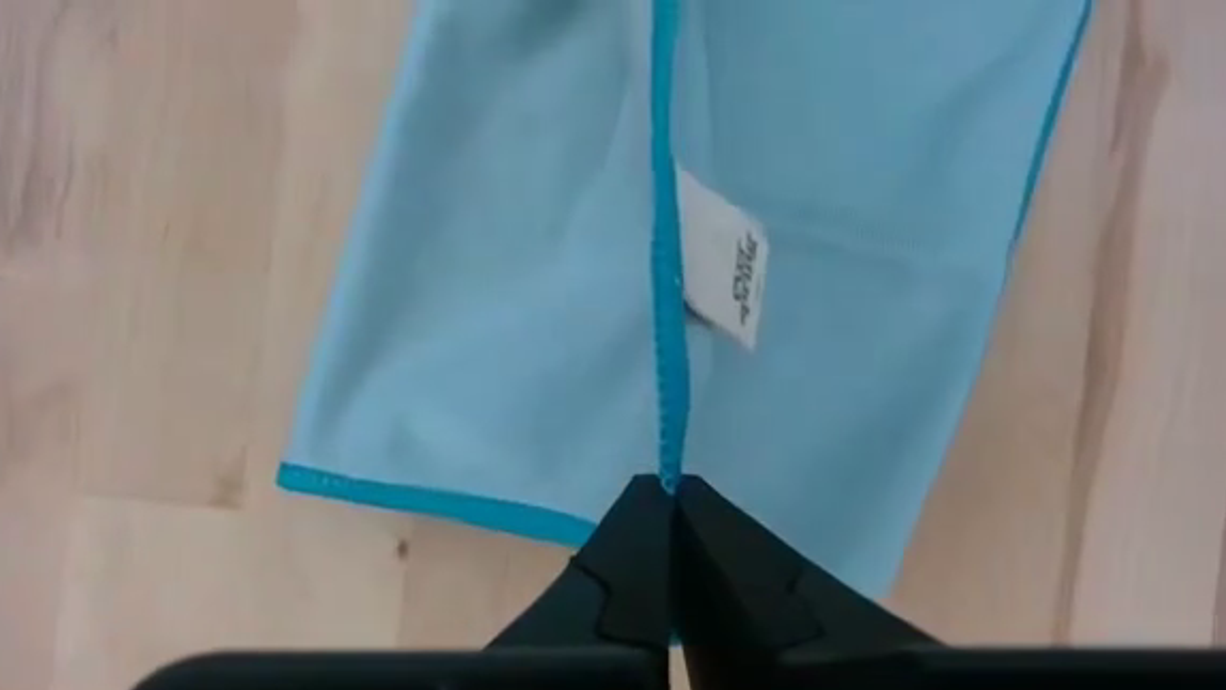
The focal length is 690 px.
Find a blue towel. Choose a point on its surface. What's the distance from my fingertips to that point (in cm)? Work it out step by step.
Where the fingertips would meet: at (670, 512), depth ≈ 11.0 cm
Blue towel: at (517, 370), depth ≈ 18.6 cm
Forward = object depth - fingertip depth = 18.6 - 11.0 = 7.6 cm
Right of the fingertips ≈ -3.4 cm
Down from the fingertips ≈ -2.5 cm
Total distance = sqrt(forward^2 + right^2 + down^2) = sqrt(7.6^2 + (-3.4)^2 + (-2.5)^2) = 8.7 cm
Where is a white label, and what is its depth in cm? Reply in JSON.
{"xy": [725, 248], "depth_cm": 18.8}
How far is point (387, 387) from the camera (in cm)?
18.8
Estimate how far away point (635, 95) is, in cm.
18.8
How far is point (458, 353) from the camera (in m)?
0.187
